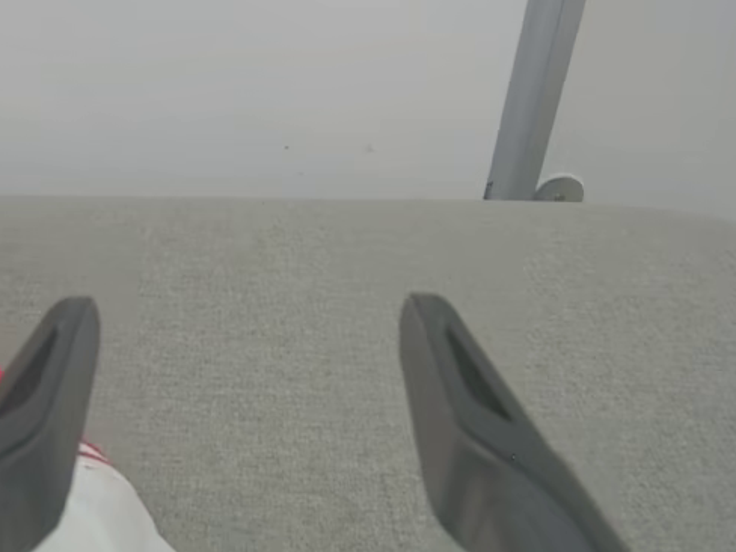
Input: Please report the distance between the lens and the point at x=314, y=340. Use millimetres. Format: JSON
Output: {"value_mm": 332}
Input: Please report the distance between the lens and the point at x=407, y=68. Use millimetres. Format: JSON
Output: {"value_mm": 577}
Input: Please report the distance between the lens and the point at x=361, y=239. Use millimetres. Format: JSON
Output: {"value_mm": 406}
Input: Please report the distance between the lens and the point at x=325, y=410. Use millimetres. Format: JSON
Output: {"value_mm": 299}
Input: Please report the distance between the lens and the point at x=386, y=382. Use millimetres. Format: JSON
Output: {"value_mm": 318}
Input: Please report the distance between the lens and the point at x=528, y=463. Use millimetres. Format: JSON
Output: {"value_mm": 83}
